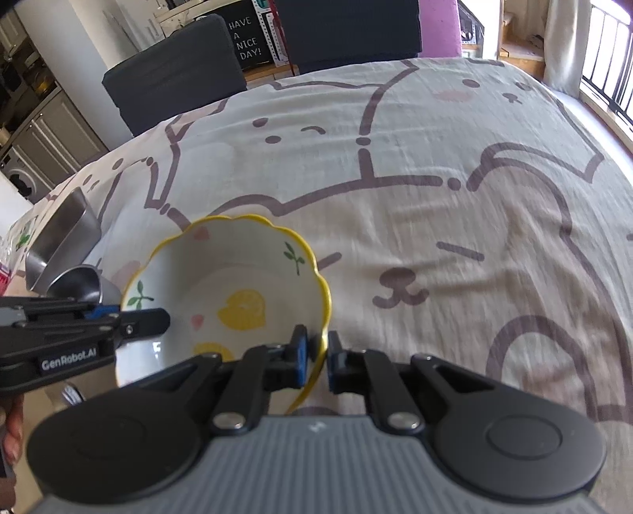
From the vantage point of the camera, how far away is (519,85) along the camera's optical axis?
0.917ft

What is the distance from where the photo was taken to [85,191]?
387mm

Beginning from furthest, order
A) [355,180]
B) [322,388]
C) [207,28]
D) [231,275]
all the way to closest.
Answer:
1. [207,28]
2. [355,180]
3. [231,275]
4. [322,388]

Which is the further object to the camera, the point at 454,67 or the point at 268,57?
the point at 268,57

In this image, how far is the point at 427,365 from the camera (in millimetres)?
86

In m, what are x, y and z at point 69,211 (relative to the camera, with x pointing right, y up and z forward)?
(-0.351, 0.086, 0.312)

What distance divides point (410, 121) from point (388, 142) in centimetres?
4.4

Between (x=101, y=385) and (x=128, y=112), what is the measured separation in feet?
2.789

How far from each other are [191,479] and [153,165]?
16.14 inches

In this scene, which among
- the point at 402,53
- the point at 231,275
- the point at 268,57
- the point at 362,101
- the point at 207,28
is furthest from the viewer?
the point at 268,57

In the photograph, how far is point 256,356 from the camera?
0.094m

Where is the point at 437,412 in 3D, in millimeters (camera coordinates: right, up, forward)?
(33, -37, 67)

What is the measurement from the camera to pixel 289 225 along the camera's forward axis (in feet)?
0.788

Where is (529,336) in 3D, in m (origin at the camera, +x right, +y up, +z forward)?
(0.142, -0.043, 0.154)

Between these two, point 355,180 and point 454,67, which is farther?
point 454,67

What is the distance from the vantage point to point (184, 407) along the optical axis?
0.203ft

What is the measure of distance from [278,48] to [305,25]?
44.76 inches

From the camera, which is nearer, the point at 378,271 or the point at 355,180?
the point at 378,271

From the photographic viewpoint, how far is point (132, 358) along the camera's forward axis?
16.5 cm

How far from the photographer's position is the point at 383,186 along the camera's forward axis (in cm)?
23.8

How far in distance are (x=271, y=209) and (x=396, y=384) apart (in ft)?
0.674

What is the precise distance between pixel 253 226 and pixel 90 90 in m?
2.428

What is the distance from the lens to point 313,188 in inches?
10.00
